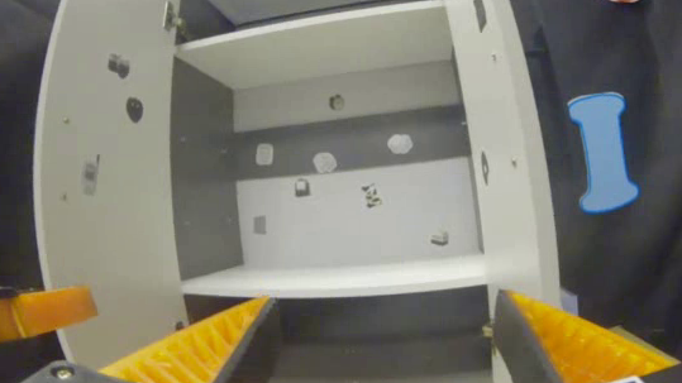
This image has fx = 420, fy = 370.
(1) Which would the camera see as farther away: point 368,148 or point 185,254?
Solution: point 368,148
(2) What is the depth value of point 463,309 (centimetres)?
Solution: 83.9
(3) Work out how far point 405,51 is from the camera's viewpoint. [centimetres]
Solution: 73.8
